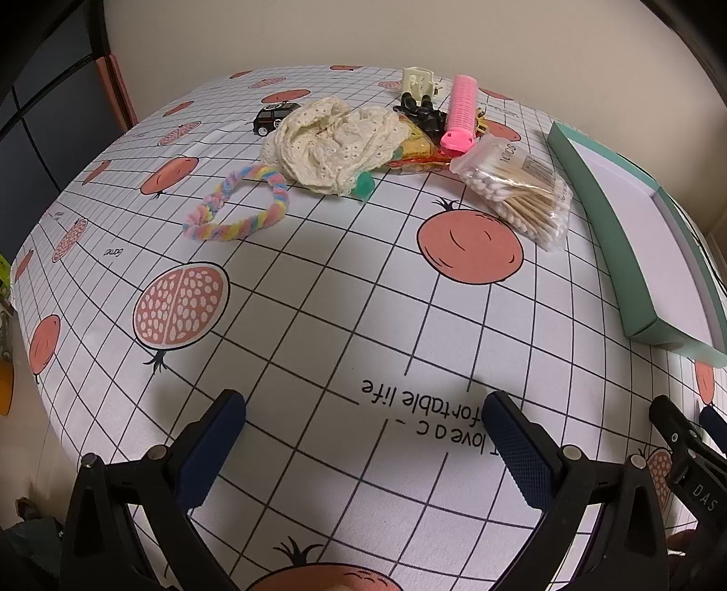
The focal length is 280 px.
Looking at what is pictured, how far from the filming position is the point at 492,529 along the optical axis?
0.075 m

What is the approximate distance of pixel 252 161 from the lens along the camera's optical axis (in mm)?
212

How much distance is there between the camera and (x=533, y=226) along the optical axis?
0.502ft

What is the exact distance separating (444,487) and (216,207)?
21.6cm

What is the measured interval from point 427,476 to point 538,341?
0.086 meters

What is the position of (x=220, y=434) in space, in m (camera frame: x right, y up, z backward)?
(-0.049, -0.047, -0.078)

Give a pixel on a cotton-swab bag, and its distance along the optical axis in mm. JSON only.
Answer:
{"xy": [519, 190], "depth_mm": 145}

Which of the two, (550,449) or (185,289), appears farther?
(185,289)

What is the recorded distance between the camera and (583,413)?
3.93 inches

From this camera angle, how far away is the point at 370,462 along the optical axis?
94mm

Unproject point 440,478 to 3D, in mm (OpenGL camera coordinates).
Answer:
(31, -71, -90)

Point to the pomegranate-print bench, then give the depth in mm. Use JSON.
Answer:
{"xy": [364, 295], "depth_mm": 136}

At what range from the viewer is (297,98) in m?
0.313

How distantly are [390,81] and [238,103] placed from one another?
24.4 centimetres

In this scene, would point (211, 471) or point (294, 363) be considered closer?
point (211, 471)

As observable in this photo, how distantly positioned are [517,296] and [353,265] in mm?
91

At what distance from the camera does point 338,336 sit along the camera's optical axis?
0.124 metres

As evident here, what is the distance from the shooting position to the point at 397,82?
354 millimetres

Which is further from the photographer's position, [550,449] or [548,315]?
[548,315]
